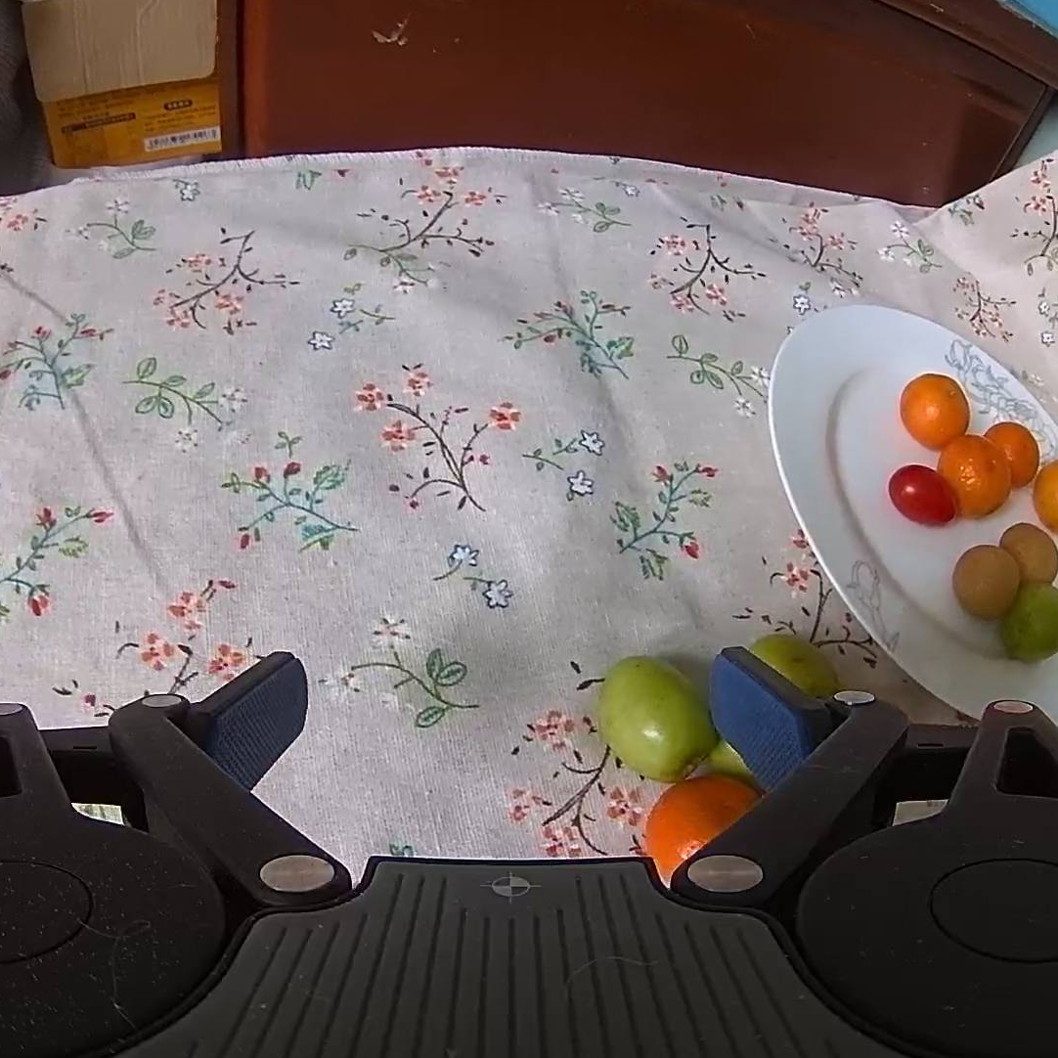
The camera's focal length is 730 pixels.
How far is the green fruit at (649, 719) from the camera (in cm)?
18.4
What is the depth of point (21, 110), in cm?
34.3
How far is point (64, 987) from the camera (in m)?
0.040
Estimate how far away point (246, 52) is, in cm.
25.8
